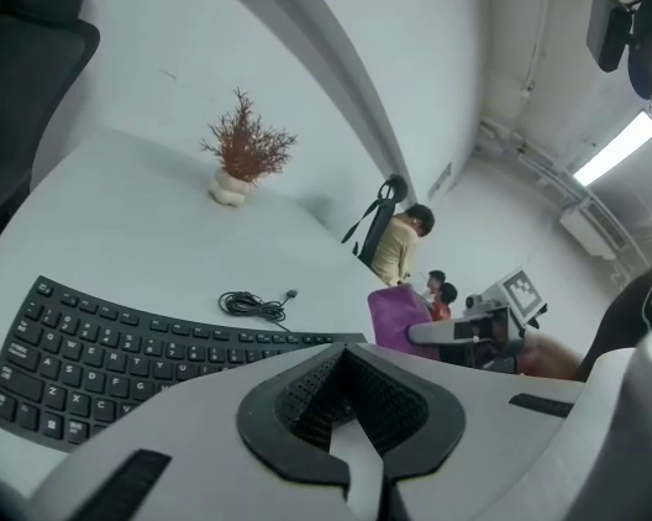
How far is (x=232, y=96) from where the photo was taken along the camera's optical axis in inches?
20.92

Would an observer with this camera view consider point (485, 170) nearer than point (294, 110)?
No

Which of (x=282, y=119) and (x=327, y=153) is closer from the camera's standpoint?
(x=282, y=119)

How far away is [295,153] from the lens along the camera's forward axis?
89.5cm

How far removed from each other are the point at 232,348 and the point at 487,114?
3333 millimetres

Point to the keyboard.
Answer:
[115,352]

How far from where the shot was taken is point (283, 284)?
0.349m

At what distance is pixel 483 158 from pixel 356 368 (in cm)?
397.5

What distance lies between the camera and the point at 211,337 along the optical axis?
0.166m

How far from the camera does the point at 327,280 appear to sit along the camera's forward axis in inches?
18.92

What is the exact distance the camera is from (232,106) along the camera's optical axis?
55.9 centimetres

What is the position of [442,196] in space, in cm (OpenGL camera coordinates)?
(198.0, 108.4, -273.2)

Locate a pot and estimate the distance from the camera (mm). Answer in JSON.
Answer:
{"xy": [231, 191], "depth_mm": 458}

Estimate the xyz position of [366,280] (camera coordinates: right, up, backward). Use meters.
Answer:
(0.145, -0.075, -0.665)

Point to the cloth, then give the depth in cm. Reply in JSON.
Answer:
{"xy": [400, 320], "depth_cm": 23.5}

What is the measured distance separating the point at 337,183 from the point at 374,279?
31.85 inches

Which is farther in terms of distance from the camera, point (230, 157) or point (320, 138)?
point (320, 138)

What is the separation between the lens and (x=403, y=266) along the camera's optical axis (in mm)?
1004

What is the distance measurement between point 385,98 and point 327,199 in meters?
0.743

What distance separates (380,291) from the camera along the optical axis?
10.49 inches
